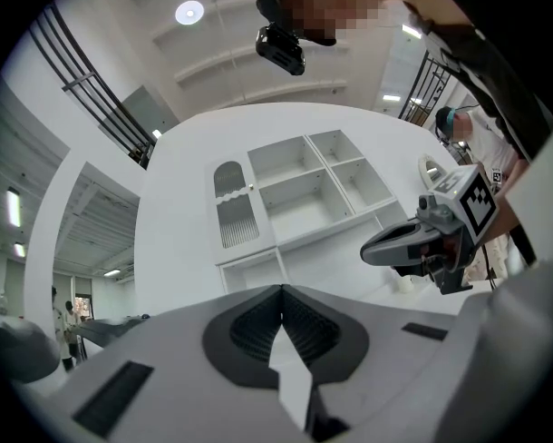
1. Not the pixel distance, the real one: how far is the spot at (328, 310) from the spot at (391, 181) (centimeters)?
About 124.3 centimeters, straight-line.
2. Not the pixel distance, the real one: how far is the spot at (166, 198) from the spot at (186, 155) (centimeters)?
About 54.9 centimeters, straight-line.
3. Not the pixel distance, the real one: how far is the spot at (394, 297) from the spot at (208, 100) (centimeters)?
About 533.7 centimeters, straight-line.
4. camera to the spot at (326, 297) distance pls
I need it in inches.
3.3 inches or so.
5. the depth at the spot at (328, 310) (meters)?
Roughly 0.064 meters from the viewpoint.
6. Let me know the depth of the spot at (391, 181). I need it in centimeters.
Depth: 86.1 centimeters.
